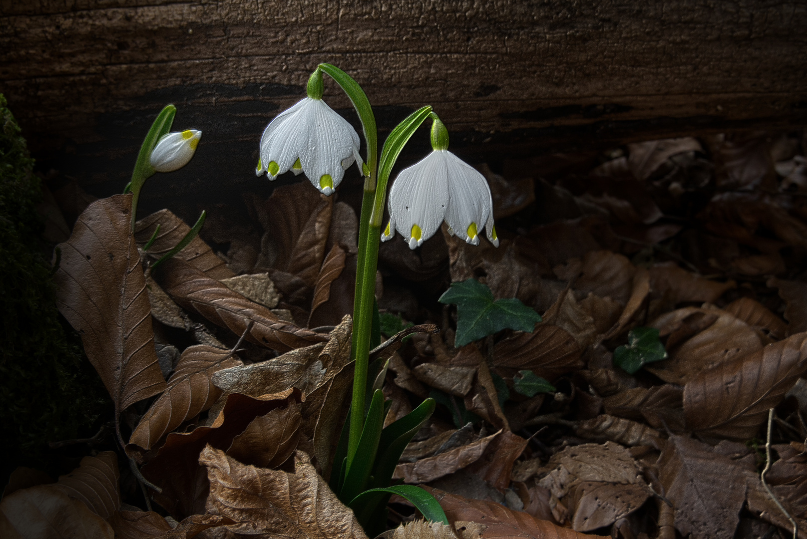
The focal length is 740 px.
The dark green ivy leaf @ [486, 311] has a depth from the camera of 8 inches.
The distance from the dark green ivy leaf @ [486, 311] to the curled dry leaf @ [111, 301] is 4 inches.
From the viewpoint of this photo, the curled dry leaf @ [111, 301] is 7 inches away.
